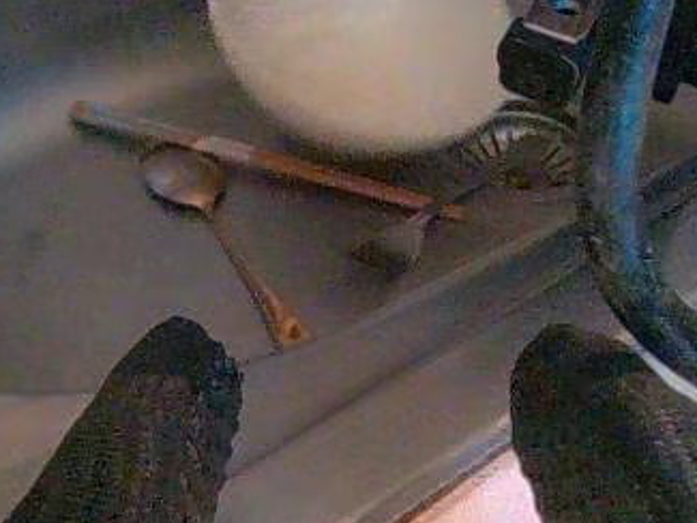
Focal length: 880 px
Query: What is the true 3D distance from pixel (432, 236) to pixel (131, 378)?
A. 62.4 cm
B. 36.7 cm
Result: B.
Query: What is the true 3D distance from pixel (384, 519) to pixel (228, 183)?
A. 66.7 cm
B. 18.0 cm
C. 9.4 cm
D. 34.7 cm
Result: D.
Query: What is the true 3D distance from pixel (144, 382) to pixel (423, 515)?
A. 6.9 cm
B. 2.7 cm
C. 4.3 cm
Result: A.
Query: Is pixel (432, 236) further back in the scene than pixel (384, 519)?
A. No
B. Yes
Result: B.
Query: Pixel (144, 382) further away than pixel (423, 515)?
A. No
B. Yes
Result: A.
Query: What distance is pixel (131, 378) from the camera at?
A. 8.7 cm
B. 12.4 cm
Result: A.
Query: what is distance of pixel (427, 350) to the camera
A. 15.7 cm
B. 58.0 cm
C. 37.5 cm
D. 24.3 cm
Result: A.
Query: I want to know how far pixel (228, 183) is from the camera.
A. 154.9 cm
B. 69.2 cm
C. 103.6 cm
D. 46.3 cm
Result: D.
